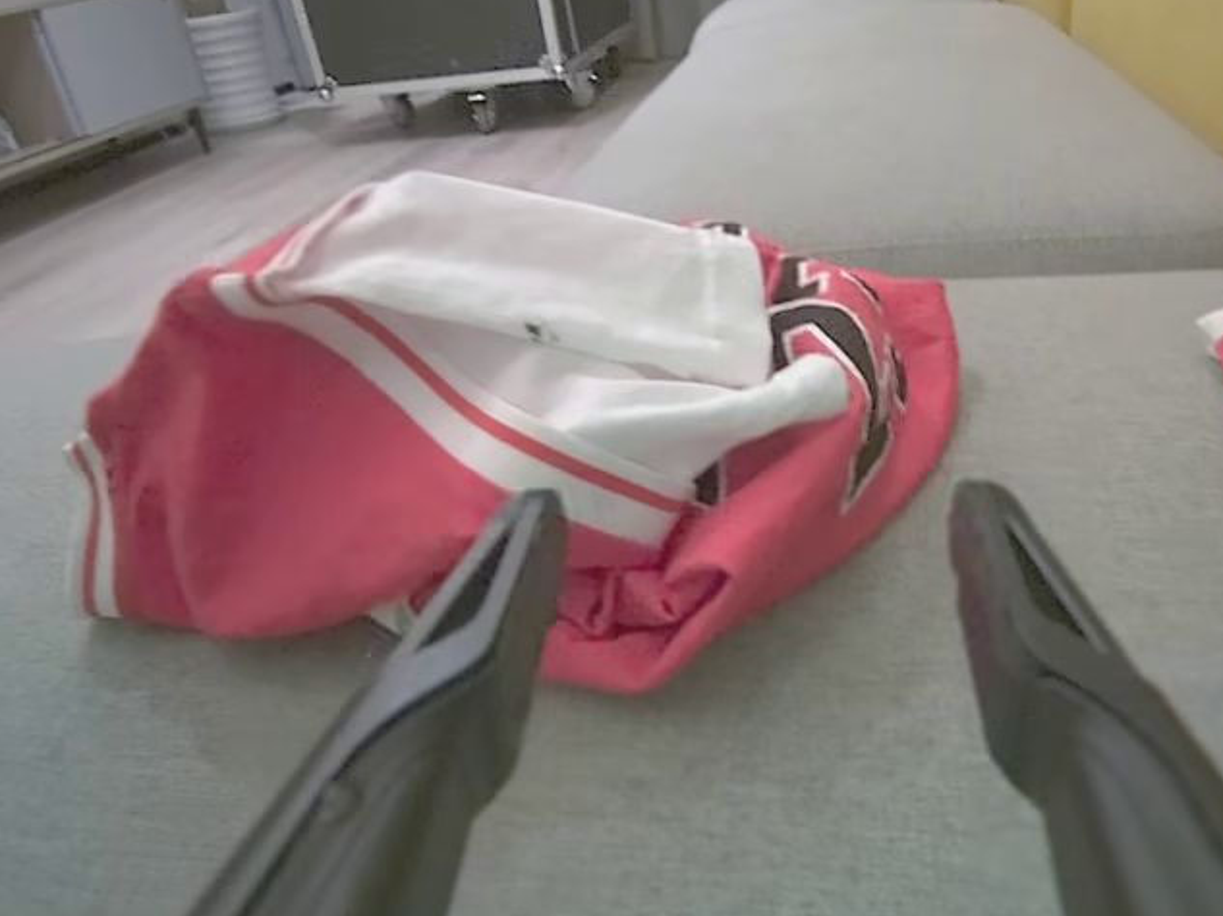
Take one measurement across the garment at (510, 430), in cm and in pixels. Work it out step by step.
Actual size ≈ 20.9 cm
Edge pixels: (123, 376), (915, 488)
Size in pixels = √((915 − 123)² + (488 − 376)²) = 800 px
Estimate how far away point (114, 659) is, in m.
0.258
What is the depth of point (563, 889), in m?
0.192
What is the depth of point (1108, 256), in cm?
60.7
